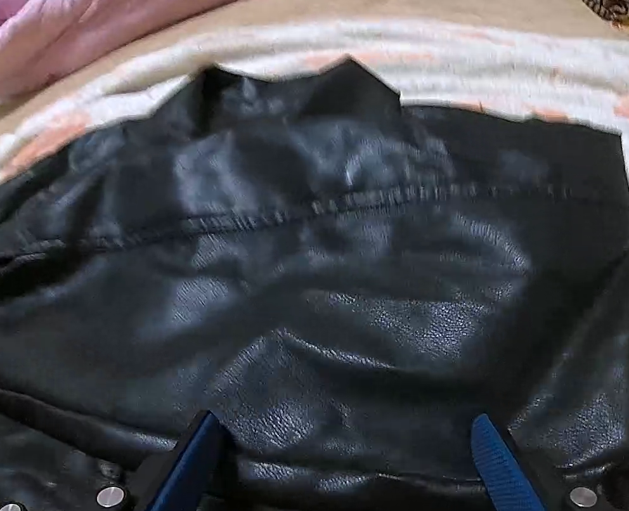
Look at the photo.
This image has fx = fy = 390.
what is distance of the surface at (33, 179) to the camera 25.2 cm
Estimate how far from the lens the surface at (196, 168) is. 18.9 cm
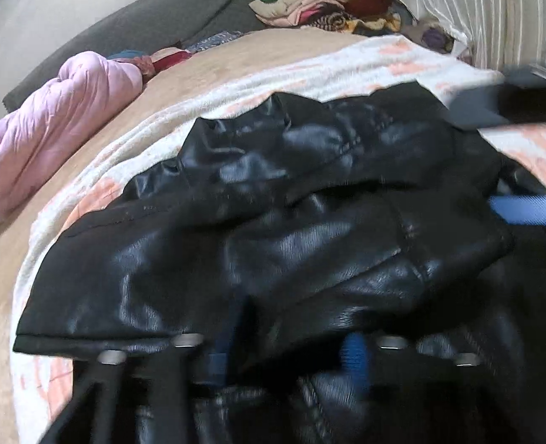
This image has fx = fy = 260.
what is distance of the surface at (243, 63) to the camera 72.0 cm
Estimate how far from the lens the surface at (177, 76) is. 90.2 cm
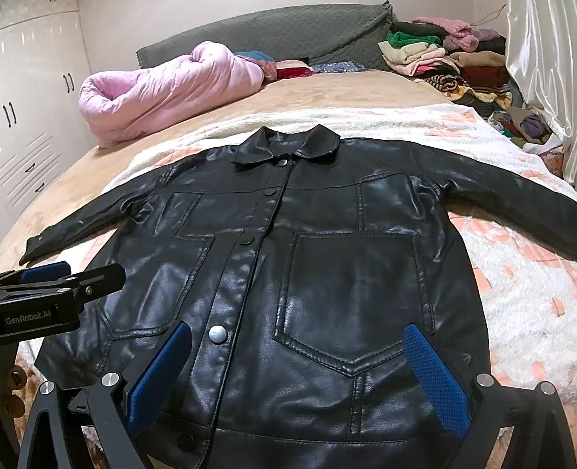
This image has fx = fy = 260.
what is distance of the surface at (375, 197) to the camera 31.2 cm
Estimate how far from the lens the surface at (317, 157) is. 42.4 cm
